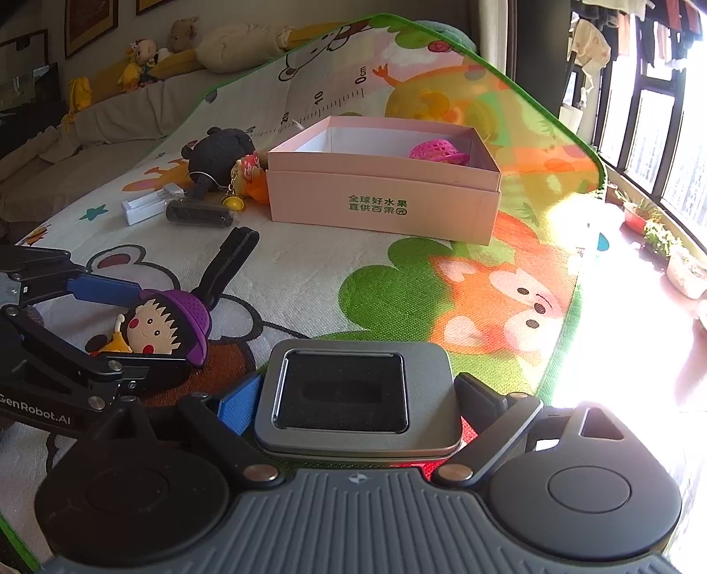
Report the depth value at the pink box at column 385, row 208. [inches] Roughly is fine. Spell it out.
Answer: ten inches
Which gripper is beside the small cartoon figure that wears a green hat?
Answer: The cartoon figure's hat is purple rather than green, and the figure is beside the gripper at the left.
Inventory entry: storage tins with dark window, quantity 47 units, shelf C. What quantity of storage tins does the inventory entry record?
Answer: The inventory entry records 47 units.
Please report the distance between the lens and the spot at pixel column 408, row 33. [inches] Roughly is fine. Spell it out.
Answer: nineteen inches
Give the depth of the spot at pixel column 78, row 363 relative to the camera. [inches] Roughly is fine. Spell it out.
Answer: four inches
Tell me which of the spot at pixel column 457, row 84 and the cartoon play mat at column 442, row 274 sits nearer to the lens.
Answer: the cartoon play mat at column 442, row 274
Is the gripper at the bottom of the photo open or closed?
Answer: The gripper is open, with its fingers apart on either side of a silver-grey case.
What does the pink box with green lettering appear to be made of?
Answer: The pink box appears to be made of cardboard.
